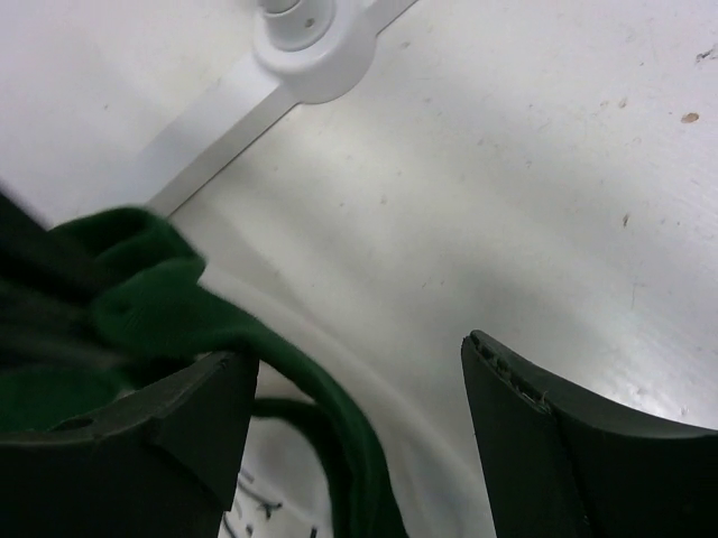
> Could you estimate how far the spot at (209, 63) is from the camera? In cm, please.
26.1
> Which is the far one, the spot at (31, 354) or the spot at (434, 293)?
spot at (434, 293)
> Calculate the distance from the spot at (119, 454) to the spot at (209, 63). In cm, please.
25.5
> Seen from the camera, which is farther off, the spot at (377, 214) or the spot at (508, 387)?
spot at (377, 214)
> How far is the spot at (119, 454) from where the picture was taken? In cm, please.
6.4
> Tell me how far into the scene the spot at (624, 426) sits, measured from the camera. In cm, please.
6.9
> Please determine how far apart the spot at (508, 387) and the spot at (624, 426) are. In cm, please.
3.3
